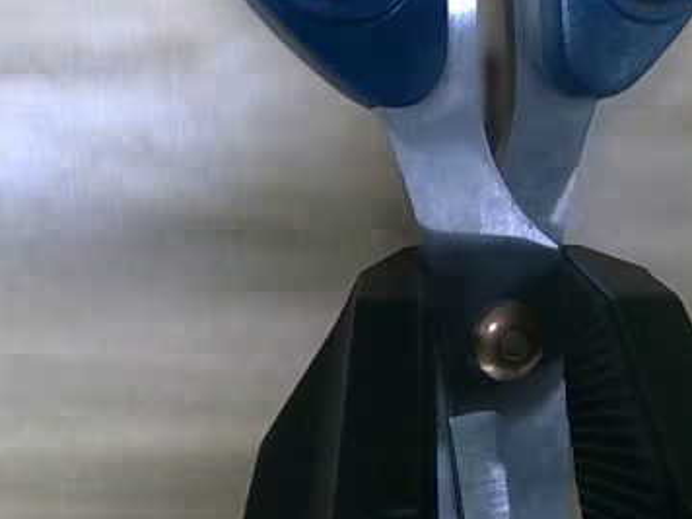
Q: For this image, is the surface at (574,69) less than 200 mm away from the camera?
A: yes
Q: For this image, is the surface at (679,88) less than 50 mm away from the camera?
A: no
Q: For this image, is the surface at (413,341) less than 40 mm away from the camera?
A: no
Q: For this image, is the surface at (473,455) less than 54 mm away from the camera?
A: no
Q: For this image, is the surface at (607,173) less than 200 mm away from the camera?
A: yes
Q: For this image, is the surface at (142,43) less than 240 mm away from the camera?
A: yes
